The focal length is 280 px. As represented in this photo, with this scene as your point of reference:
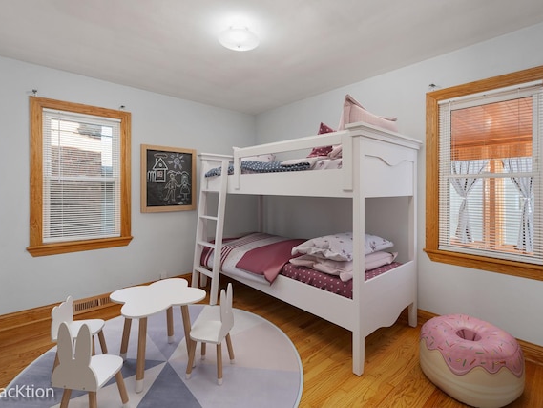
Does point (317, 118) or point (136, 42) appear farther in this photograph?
point (317, 118)

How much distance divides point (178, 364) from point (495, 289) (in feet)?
7.65

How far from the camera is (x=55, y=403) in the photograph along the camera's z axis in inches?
60.2

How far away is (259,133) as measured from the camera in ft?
13.5

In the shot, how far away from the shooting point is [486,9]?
65.7 inches

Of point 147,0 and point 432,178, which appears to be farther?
point 432,178

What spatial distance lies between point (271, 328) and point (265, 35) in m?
2.29

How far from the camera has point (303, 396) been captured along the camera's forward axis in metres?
1.60

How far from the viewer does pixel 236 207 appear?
3.90m

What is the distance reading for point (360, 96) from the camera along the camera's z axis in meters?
2.81

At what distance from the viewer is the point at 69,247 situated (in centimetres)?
271

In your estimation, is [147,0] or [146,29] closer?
[147,0]

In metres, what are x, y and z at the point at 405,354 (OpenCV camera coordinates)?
(0.97, 1.08, 1.99)

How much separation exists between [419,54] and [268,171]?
5.11 feet

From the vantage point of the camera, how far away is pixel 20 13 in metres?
1.79

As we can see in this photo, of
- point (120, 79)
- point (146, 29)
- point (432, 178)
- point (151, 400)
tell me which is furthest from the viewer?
point (120, 79)

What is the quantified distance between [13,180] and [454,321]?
3.62 metres

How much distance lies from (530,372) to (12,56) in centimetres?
455

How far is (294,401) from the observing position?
1539 mm

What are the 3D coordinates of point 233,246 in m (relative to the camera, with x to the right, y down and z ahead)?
(-0.41, 0.45, 3.02)

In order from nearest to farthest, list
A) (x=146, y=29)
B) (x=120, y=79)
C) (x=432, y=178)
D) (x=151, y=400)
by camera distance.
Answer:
(x=151, y=400), (x=146, y=29), (x=432, y=178), (x=120, y=79)

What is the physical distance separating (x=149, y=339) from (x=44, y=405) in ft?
2.32

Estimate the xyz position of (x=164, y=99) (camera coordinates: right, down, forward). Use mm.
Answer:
(-1248, -1218, 3269)
